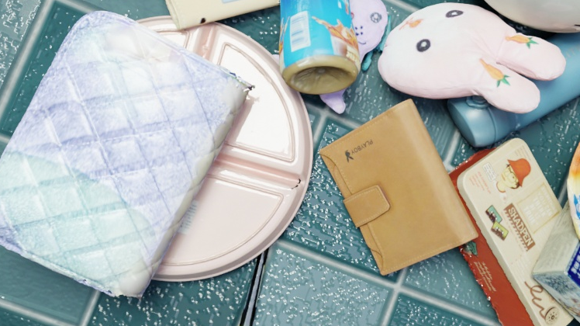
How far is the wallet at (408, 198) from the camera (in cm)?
62.5
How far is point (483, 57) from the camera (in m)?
0.59
